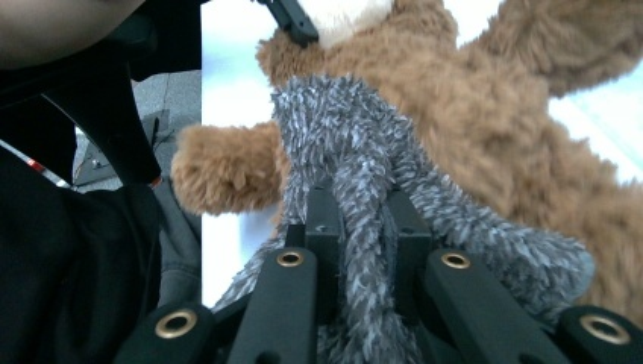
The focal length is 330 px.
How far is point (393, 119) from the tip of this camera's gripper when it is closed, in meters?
0.04

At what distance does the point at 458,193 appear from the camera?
97 millimetres

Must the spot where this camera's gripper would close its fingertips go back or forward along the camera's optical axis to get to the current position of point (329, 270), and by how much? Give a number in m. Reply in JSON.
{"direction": "back", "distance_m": 0.037}

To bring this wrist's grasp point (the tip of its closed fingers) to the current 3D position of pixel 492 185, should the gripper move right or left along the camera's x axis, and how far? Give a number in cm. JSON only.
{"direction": "right", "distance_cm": 5.4}

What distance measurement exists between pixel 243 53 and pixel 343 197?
33.8 centimetres

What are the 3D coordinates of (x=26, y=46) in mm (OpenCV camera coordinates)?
(-293, -135, 326)

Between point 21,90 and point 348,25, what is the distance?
1.308 ft

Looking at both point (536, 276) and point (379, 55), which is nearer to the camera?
point (536, 276)

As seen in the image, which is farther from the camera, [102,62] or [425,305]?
[102,62]

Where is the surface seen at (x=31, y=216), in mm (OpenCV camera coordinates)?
(-233, 28, 262)

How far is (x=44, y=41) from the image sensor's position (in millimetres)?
327

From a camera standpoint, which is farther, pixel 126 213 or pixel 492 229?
pixel 126 213

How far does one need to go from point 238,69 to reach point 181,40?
3.327 ft

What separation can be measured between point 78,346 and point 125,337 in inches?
1.35

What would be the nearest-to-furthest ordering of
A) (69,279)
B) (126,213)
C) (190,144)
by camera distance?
(190,144) → (69,279) → (126,213)

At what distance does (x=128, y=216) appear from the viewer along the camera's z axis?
358mm

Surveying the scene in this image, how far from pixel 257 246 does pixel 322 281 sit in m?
0.16

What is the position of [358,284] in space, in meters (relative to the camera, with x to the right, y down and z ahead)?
(0.009, 0.023, 0.075)

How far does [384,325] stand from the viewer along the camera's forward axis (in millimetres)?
71

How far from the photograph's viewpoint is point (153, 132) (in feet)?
4.53

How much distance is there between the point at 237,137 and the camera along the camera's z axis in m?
0.17

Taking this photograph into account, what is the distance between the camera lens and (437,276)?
0.209ft

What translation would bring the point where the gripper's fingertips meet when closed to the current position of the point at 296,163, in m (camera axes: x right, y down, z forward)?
(-0.018, -0.013, 0.005)

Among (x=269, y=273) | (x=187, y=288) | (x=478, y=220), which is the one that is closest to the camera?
(x=269, y=273)

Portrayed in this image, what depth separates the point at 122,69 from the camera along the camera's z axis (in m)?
0.42

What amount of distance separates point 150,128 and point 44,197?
4.063 ft

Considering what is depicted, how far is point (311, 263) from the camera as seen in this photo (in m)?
0.07
